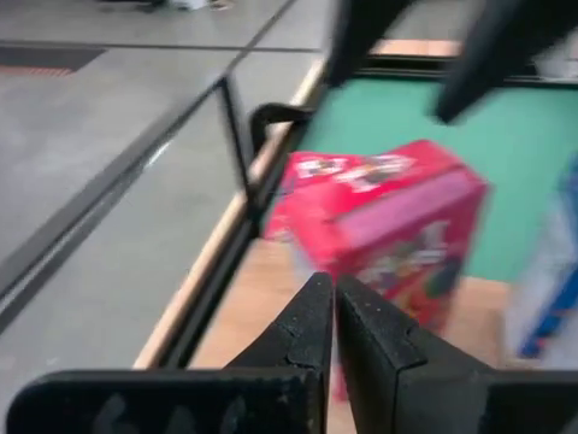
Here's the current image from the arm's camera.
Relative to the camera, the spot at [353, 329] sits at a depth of 0.08 m.
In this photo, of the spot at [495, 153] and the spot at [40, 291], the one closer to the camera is the spot at [495, 153].
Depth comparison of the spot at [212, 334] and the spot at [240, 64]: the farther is the spot at [240, 64].
